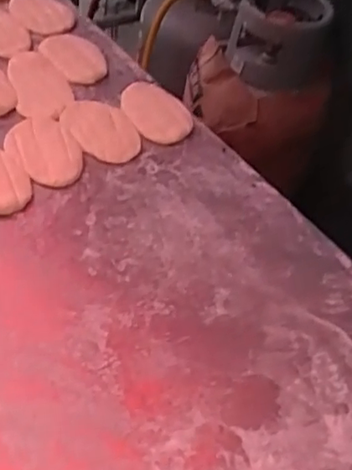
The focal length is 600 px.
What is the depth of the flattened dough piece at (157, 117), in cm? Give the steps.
Edges: (128, 86), (182, 140)
Physical size: about 10.1 cm
Size in pixels = sqrt((182 - 128)^2 + (140 - 86)^2) = 76 px
Depth = focal length * physical size / size in pixels = 600 * 10.1 / 76 = 79.7 cm
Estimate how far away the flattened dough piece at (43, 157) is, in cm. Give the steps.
Edges: (19, 121), (74, 182)
Physical size: about 10.0 cm
Size in pixels = sqrt((74 - 19)^2 + (182 - 121)^2) = 82 px
Depth = focal length * physical size / size in pixels = 600 * 10.0 / 82 = 73.2 cm
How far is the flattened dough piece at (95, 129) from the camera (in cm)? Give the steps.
Edges: (76, 100), (124, 164)
Physical size: about 10.1 cm
Size in pixels = sqrt((124 - 76)^2 + (164 - 100)^2) = 80 px
Depth = focal length * physical size / size in pixels = 600 * 10.1 / 80 = 75.8 cm
